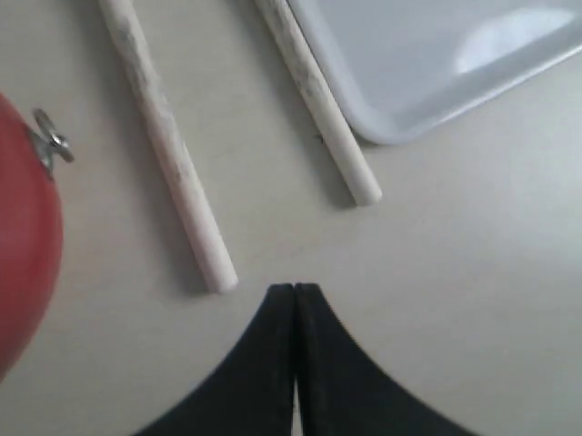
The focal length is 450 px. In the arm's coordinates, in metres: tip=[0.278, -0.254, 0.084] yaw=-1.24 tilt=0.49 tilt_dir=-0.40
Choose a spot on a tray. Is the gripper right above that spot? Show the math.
Tray: pixel (406, 64)
Where the gripper would land: (224, 264)
Offset right in the image ≈ 0.104 m
Offset up in the image ≈ 0.107 m
Image right, in the arm's axes = (cos(yaw), sin(yaw)) = (cos(-1.24), sin(-1.24)) = (0.325, -0.946)
Image up, in the arm's axes = (-sin(yaw), cos(yaw)) = (0.946, 0.325)
Move = offset right · image right + offset up · image up = 0.104 · (0.325, -0.946) + 0.107 · (0.946, 0.325) = (0.135, -0.064) m
Goal = tip + move = (0.278, -0.254) + (0.135, -0.064) = (0.413, -0.318) m
Length of the move = √(0.135² + (-0.064)²) = 0.149 m
Lined up (within 0.02 m)? 0.149 ≥ 0.02, so no
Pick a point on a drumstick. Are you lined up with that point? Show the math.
Drumstick: pixel (186, 190)
Where the gripper would land: (224, 264)
Offset right in the image ≈ -0.016 m
Offset up in the image ≈ 0.035 m
Image right, in the arm's axes = (cos(yaw), sin(yaw)) = (cos(-1.24), sin(-1.24)) = (0.325, -0.946)
Image up, in the arm's axes = (-sin(yaw), cos(yaw)) = (0.946, 0.325)
Move = offset right · image right + offset up · image up = -0.016 · (0.325, -0.946) + 0.035 · (0.946, 0.325) = (0.028, 0.027) m
Goal = tip + move = (0.278, -0.254) + (0.028, 0.027) = (0.306, -0.227) m
Length of the move = √(0.028² + 0.027²) = 0.039 m
Lined up (within 0.02 m)? 0.039 ≥ 0.02, so no
